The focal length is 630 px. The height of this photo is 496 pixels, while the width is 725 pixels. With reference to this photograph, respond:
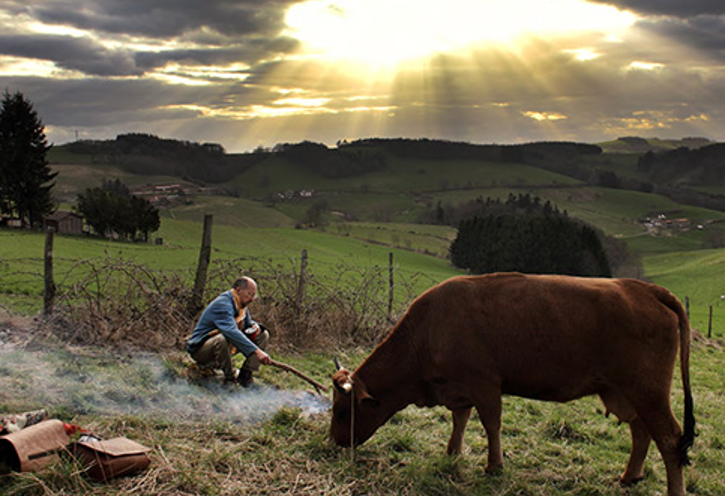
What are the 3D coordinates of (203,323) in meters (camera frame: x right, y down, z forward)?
(-2.28, 1.10, 9.13)

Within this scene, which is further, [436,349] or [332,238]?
[332,238]

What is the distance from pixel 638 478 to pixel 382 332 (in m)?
8.50

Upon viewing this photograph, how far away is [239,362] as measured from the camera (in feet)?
35.6

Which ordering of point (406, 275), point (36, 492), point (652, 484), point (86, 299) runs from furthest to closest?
point (406, 275) > point (86, 299) > point (652, 484) > point (36, 492)

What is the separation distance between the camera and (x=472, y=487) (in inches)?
256

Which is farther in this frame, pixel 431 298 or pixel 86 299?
pixel 86 299

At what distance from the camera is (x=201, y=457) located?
6590 mm

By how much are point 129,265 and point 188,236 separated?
48408mm

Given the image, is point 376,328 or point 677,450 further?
point 376,328

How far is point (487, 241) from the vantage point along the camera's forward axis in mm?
71870

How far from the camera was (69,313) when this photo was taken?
11.8 metres

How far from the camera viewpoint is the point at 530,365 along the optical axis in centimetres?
679

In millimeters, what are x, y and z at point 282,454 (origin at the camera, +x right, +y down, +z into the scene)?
(-876, 2286, 6924)

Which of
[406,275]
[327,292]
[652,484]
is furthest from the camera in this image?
[406,275]

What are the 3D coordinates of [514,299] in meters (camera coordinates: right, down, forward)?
(1.71, 0.59, 7.00)

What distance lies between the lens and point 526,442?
27.3 feet

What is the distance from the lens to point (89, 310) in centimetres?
1153

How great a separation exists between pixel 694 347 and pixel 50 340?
850 inches

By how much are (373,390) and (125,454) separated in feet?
9.18

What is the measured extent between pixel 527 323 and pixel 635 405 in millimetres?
1403

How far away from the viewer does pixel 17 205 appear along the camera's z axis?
59958 mm

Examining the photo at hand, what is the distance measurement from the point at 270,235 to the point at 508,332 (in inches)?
2279
